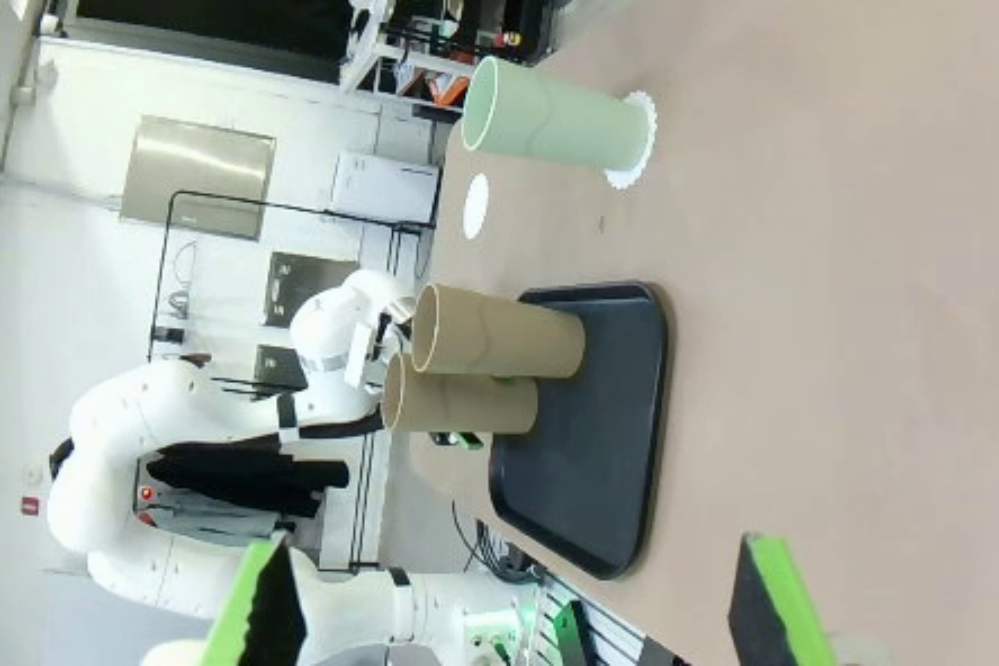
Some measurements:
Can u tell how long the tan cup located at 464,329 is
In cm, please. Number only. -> 17.0
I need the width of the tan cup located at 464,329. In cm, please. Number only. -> 7.3
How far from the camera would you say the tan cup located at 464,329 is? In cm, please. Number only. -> 74.1
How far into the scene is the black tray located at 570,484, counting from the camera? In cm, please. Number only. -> 78.4
